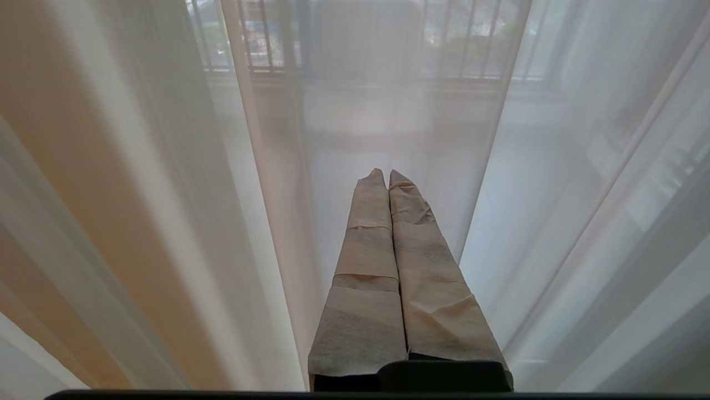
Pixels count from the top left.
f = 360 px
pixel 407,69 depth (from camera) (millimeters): 286
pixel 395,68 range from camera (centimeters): 28.5
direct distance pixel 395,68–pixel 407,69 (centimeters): 1.0
